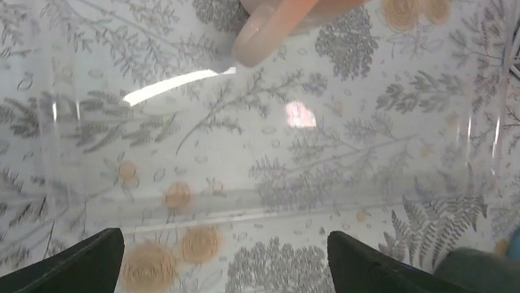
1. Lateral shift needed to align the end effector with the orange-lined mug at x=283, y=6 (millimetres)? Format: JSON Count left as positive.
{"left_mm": -30}
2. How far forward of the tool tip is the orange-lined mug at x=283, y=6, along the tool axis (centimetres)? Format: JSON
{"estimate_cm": 11.0}
